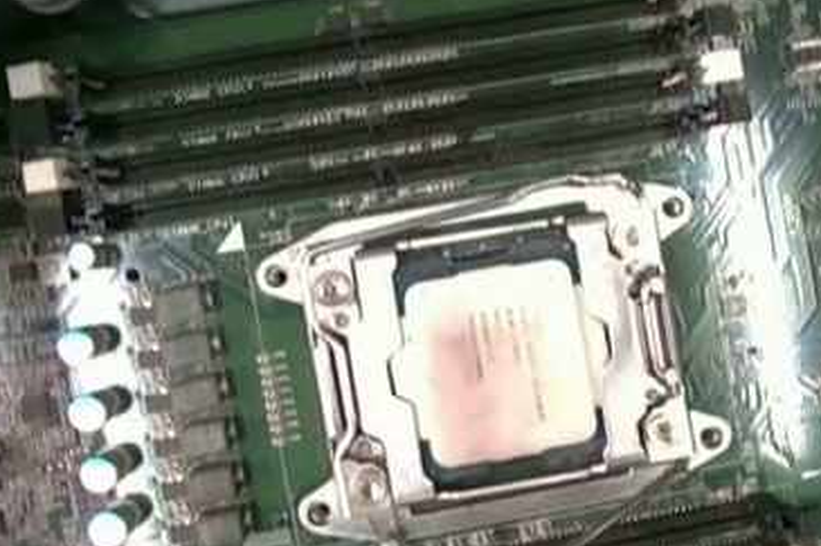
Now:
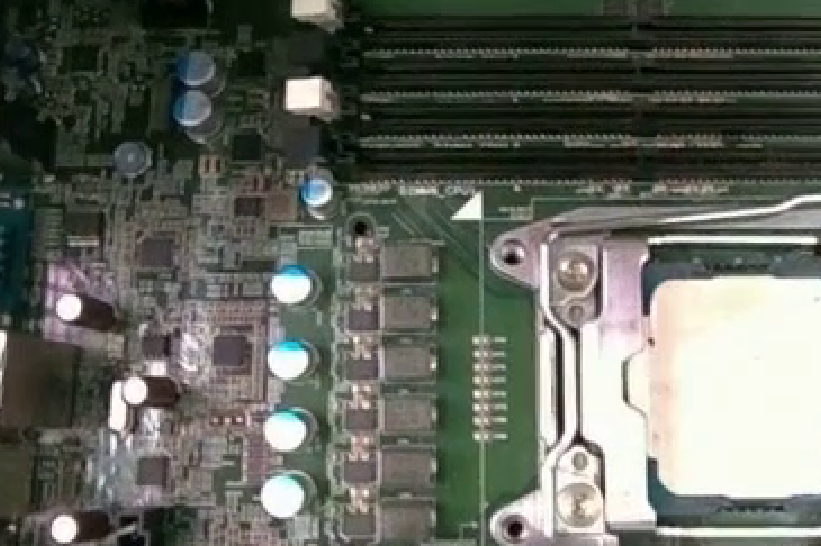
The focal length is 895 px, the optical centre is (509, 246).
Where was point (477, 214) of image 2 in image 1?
[240, 244]
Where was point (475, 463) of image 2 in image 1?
[277, 464]
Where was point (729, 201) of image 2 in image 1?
[470, 193]
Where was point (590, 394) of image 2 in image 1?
[363, 392]
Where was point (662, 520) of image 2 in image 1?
[440, 488]
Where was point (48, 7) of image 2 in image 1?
out of view
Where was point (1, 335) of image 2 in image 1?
out of view
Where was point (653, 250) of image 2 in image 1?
[401, 256]
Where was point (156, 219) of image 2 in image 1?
out of view
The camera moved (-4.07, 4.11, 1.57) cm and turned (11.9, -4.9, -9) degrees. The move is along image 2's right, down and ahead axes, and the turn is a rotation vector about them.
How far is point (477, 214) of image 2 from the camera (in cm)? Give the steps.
Same point in image 1: (240, 244)
Lens distortion: small
With the camera's turn undone = (240, 244) rotated by (-11.9, 4.9, 9) degrees = (307, 393)
Parallax in y = 393 − 214 = 179 px
Pixels from centre = 393 − 246 = 147 px
Depth = (focal length × move down − pixels from centre × move ahead) ÷ parallax = (895 × 4.11 − 147 × 1.57) ÷ 179 = (3678.45 − 230.79) ÷ 179 = 3447.66 ÷ 179 = 19.3 cm
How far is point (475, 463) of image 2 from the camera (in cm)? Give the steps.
Same point in image 1: (277, 464)
Lens distortion: small
With the camera's turn undone = (277, 464) rotated by (-11.9, 4.9, 9) degrees = (296, 630)
Parallax in x = 296 − 475 = -179 px
Pixels from centre = 296 − 509 = -213 px
Depth = (focal length × move right − pixels from centre × move ahead) ÷ parallax = (895 × (-4.07) − (-213) × 1.57) ÷ (-179) = (-3642.65 − (-334.41)) ÷ (-179) = -3308.24 ÷ (-179) = 18.5 cm
